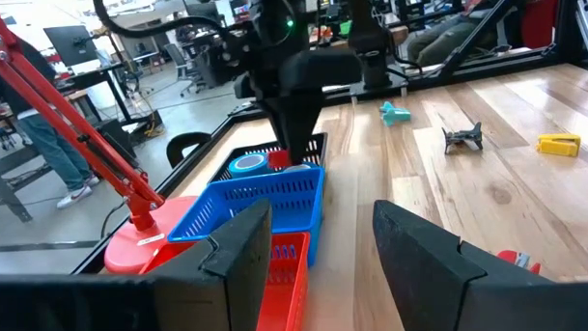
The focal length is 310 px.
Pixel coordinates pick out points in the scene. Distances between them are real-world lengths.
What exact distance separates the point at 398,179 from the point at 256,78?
23.2 centimetres

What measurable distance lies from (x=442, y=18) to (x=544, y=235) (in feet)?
5.962

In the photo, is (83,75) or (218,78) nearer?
(218,78)

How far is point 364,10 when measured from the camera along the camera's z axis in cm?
60.4

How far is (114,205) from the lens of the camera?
2.721 m

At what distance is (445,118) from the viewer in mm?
546

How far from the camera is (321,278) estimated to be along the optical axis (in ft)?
1.013

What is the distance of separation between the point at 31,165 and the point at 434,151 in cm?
420.2

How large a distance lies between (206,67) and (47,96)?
0.662ft

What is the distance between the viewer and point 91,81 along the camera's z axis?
11.874 feet

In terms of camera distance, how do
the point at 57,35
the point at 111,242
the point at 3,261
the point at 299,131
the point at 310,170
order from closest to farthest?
the point at 299,131
the point at 310,170
the point at 111,242
the point at 3,261
the point at 57,35

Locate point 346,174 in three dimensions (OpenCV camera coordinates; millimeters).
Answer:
(78, 13, 468)

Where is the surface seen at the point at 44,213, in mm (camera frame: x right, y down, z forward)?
(-2355, 457, 2945)

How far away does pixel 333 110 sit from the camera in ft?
2.432

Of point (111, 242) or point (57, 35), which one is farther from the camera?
point (57, 35)

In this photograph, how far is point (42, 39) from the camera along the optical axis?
3.729m

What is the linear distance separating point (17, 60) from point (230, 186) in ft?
0.869

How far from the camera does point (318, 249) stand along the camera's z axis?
1.130 feet

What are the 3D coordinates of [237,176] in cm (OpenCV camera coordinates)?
(-7.9, 1.5, 43.5)

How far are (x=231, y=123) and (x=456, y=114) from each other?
530 mm

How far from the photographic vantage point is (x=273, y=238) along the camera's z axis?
28.9 cm

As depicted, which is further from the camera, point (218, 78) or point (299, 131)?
point (299, 131)

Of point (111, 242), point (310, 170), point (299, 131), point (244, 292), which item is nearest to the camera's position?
point (244, 292)
